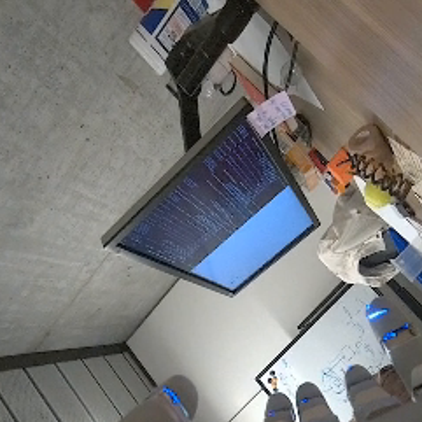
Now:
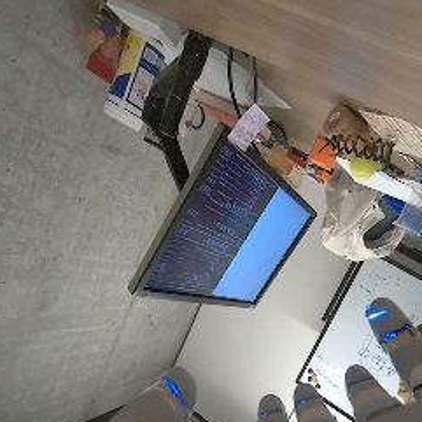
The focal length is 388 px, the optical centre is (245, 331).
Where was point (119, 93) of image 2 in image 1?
[150, 28]
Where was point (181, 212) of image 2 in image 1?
[178, 177]
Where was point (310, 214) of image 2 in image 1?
[313, 222]
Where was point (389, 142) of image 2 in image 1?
[409, 180]
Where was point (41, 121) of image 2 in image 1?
[58, 26]
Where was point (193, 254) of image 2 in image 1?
[180, 225]
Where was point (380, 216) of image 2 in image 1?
[381, 247]
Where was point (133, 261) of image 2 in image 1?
[123, 208]
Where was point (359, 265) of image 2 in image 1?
[348, 287]
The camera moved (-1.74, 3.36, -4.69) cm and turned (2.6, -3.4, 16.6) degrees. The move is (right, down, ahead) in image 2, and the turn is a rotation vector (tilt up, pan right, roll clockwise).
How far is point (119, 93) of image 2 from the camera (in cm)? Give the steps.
Match in image 1: (150, 28)
Lens distortion: small, but non-square pixels can throw off triangulation
Depth by eye ≈ 107.2 cm
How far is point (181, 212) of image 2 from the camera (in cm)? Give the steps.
Match in image 1: (178, 177)
Lens distortion: small, but non-square pixels can throw off triangulation
Depth by eye ≈ 78.3 cm
